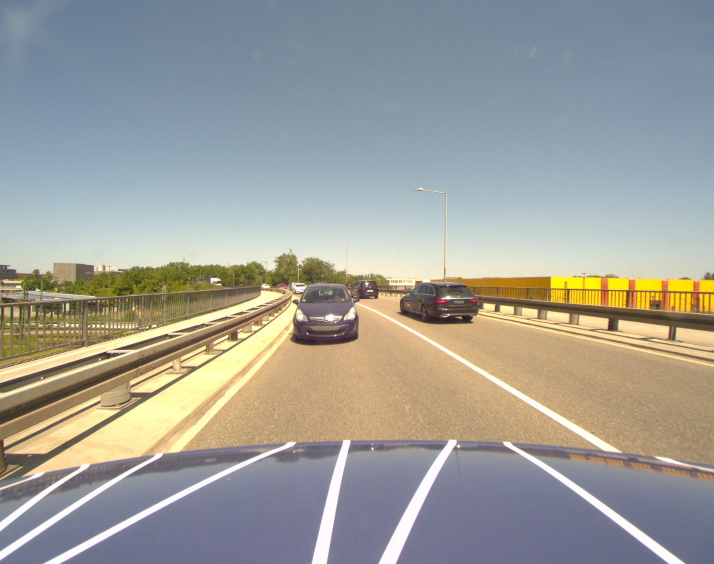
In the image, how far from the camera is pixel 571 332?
28.7ft

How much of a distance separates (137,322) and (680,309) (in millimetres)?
14842

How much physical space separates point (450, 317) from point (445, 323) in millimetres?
1588

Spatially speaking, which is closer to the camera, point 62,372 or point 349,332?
point 62,372

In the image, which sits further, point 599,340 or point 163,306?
point 163,306

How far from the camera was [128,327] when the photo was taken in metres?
7.61

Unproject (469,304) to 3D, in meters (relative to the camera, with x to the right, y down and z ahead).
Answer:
(3.51, 0.71, 9.91)

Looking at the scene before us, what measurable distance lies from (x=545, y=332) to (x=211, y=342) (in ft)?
29.1

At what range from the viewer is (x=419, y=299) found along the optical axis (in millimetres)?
12103

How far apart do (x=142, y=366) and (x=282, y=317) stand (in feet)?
32.9

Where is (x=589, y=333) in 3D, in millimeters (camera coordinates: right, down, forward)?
(6141, 1371, 8453)

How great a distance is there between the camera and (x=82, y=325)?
6.16 metres

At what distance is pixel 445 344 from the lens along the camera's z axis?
7.77 meters

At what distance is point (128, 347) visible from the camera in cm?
700

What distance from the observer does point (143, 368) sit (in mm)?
3478

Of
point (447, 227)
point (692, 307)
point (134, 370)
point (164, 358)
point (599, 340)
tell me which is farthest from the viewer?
point (447, 227)

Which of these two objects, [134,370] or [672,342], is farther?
[672,342]

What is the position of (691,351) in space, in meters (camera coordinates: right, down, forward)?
(6.54, 1.36, 6.33)

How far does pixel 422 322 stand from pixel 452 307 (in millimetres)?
2244

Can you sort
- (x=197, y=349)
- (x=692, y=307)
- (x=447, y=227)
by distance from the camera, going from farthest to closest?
(x=447, y=227) > (x=692, y=307) > (x=197, y=349)

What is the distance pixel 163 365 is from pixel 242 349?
10.7 ft

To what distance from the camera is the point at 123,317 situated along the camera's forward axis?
7.46 metres

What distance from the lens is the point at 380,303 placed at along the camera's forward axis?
21698mm
